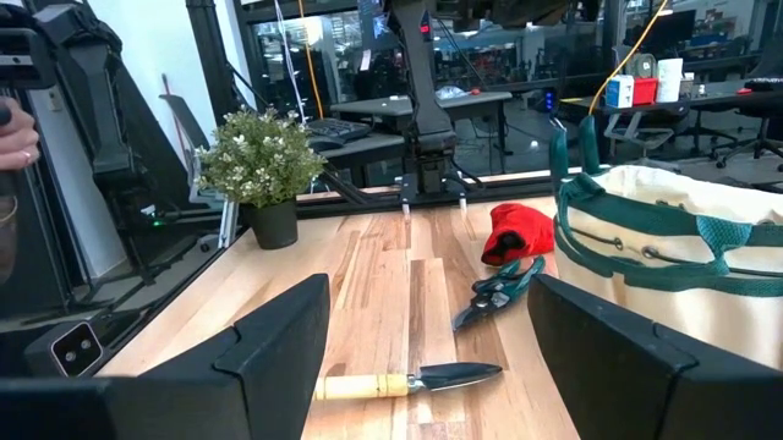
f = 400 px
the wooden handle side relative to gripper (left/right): left
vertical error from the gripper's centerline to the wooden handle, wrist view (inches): 7.3 down
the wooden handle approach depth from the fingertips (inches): 6.3
